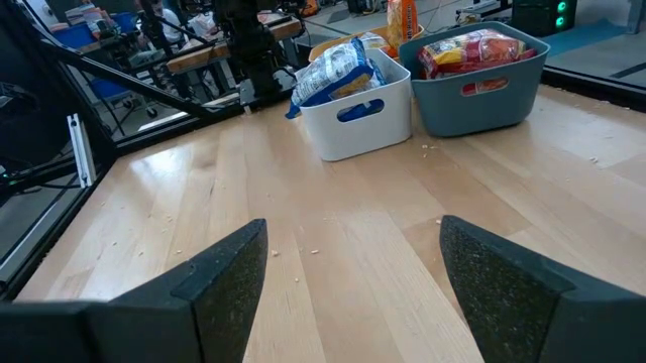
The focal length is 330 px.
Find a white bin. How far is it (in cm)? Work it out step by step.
Position in the image: (341, 139)
Endpoints: (302, 119), (410, 88)
Size in pixels = sqrt((410 - 302)^2 + (119 - 88)^2) = 112 px
Real size: about 13.6 cm
Distance from the camera = focal length * real size / size in pixels = 330 * 13.6 / 112 = 40.1 cm
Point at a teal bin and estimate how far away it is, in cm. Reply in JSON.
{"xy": [456, 114], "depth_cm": 39.2}
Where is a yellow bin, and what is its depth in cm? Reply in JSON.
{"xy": [382, 30], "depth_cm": 59.4}
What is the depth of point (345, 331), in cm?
23.6
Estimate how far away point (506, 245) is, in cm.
7.9
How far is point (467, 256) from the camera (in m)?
0.086
